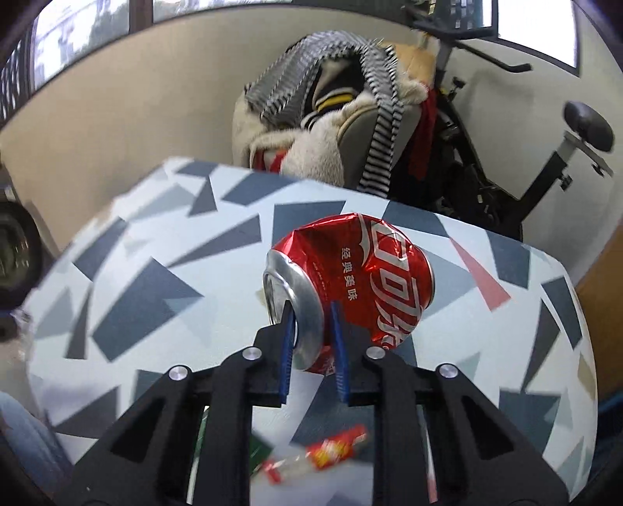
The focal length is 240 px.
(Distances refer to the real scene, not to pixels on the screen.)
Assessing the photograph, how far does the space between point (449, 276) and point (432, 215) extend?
5.02 inches

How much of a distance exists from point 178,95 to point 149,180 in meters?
0.544

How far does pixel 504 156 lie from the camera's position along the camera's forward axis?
28.94 inches

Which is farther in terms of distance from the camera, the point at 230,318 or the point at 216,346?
the point at 230,318

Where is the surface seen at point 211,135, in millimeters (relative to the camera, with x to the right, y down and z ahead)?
(-430, -487, 879)

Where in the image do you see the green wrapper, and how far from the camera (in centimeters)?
[259,450], 13.6 centimeters

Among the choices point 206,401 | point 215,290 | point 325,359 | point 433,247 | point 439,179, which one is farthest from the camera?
point 439,179

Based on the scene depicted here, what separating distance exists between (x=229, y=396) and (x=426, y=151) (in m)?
0.807

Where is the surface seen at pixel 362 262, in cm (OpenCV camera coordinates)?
(2.7, 0.7, 12.8)

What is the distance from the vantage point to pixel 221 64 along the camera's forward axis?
2.252 feet

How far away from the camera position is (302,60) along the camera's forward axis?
55.5cm

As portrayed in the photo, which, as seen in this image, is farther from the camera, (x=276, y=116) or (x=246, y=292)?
(x=276, y=116)

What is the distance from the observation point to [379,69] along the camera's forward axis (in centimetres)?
47.7

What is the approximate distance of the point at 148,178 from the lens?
0.450 metres

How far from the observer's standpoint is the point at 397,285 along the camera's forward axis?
129 mm

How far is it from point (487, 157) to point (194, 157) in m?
1.326

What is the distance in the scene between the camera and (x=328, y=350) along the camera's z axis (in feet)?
0.373

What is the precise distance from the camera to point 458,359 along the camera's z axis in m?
0.187
